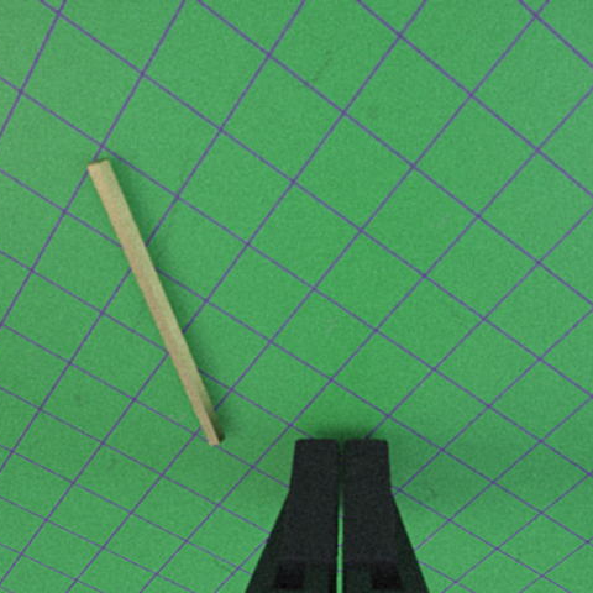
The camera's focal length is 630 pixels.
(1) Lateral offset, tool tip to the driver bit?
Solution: left 1.1 inches
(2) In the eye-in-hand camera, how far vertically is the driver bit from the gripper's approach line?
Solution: up 1.5 inches
